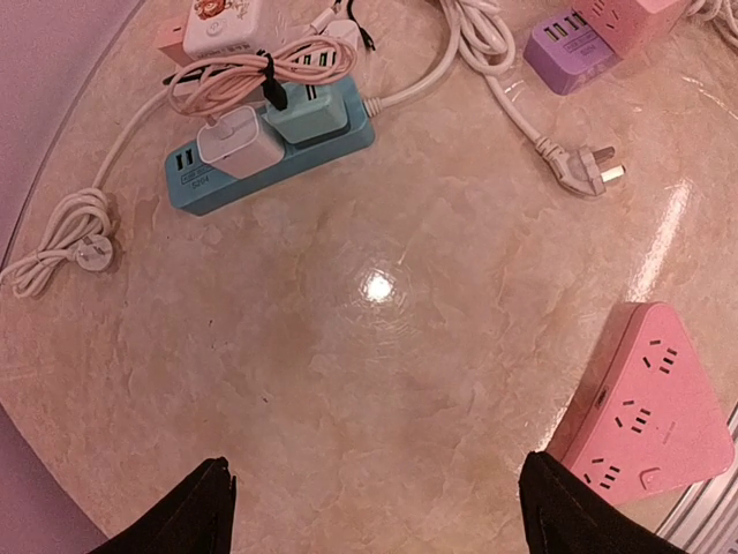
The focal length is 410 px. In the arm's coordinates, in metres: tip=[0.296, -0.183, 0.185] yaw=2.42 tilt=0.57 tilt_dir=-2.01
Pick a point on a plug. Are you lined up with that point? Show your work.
Plug: pixel (578, 170)
Spot straight below the gripper: (420, 374)
Error right in the picture: about 0.111 m
Error up in the picture: about 0.130 m
Picture right, in the arm's axes = (cos(yaw), sin(yaw)) = (cos(2.42), sin(2.42)) = (-0.751, 0.661)
Picture up, in the arm's axes = (-sin(yaw), cos(yaw)) = (-0.661, -0.751)
Move = error right * picture right + error up * picture up = 0.111 * (-0.751, 0.661) + 0.130 * (-0.661, -0.751) = (-0.169, -0.024) m
Goal = tip + move = (0.296, -0.183) + (-0.169, -0.024) = (0.127, -0.207) m
Distance to move = sqrt((-0.169)^2 + (-0.024)^2) = 0.171 m
Lined up (within 0.02 m)? 0.171 >= 0.02, so no
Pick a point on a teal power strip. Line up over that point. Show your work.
Teal power strip: pixel (201, 189)
Spot straight below the gripper: (420, 374)
Error right in the picture: about -0.150 m
Error up in the picture: about 0.131 m
Picture right, in the arm's axes = (cos(yaw), sin(yaw)) = (cos(2.42), sin(2.42)) = (-0.751, 0.661)
Picture up, in the arm's axes = (-sin(yaw), cos(yaw)) = (-0.661, -0.751)
Move = error right * picture right + error up * picture up = -0.150 * (-0.751, 0.661) + 0.131 * (-0.661, -0.751) = (0.026, -0.198) m
Goal = tip + move = (0.296, -0.183) + (0.026, -0.198) = (0.322, -0.381) m
Distance to move = sqrt(0.026^2 + (-0.198)^2) = 0.200 m
Lined up already (within 0.02 m)? 0.200 >= 0.02, so no
